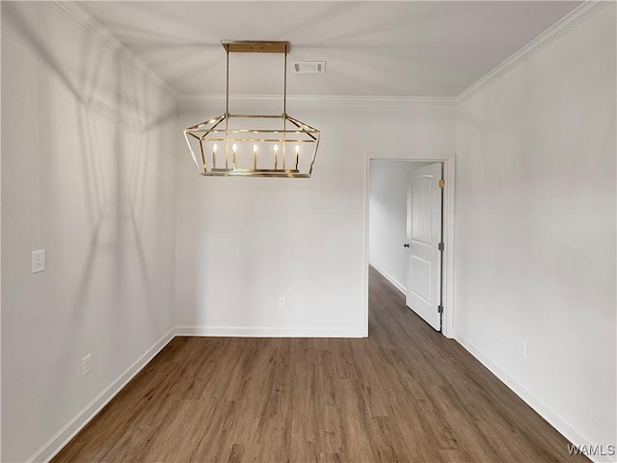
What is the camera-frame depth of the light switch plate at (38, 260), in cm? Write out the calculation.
Edges: (38, 250), (38, 272)
Actual span across the view ≈ 12.4 cm
Span in pixels = 272 − 250 = 22 px
Focal length ≈ 330 px
Depth = focal length × actual span / span in pixels = 330 × 12.4 / 22 = 186.0 cm
